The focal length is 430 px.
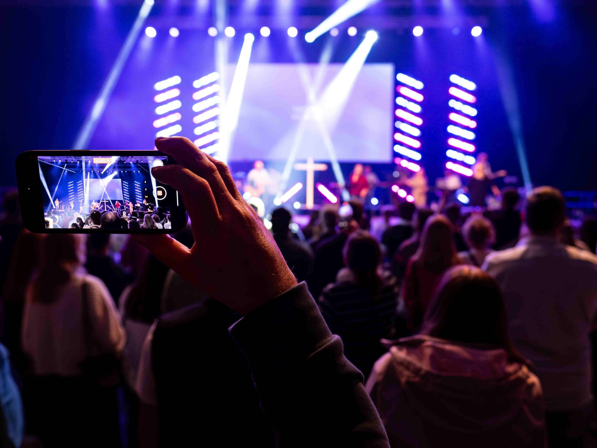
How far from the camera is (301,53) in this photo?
1104 cm

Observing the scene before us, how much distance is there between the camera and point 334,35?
35.9ft

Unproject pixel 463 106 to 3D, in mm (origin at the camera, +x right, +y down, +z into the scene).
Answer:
(4247, -3030, 11154)

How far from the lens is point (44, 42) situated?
1068 centimetres

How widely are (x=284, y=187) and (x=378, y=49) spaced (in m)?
4.24

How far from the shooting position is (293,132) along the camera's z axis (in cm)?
1095

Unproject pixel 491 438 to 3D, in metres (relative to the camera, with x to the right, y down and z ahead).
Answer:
(0.52, 0.58, 1.17)

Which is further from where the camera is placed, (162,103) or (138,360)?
(162,103)

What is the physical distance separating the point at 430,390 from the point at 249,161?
1026 cm

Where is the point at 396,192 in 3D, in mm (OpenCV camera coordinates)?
(2234, -713, 9897)

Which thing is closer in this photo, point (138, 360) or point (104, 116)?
point (138, 360)

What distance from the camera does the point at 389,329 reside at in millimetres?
2022

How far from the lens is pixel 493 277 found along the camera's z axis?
2.02 m

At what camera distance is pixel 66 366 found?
2.06 m

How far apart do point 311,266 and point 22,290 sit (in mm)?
1667

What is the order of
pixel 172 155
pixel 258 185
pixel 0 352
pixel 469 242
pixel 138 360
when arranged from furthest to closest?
pixel 258 185 → pixel 469 242 → pixel 138 360 → pixel 0 352 → pixel 172 155

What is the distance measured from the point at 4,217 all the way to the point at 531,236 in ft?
10.8

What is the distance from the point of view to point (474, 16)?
10.4 m

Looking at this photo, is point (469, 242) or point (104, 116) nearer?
point (469, 242)

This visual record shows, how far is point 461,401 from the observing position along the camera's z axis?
1176 mm

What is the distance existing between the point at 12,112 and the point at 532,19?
43.0ft

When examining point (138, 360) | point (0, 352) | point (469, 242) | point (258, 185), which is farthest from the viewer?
point (258, 185)

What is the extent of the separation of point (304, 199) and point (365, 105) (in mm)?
2785
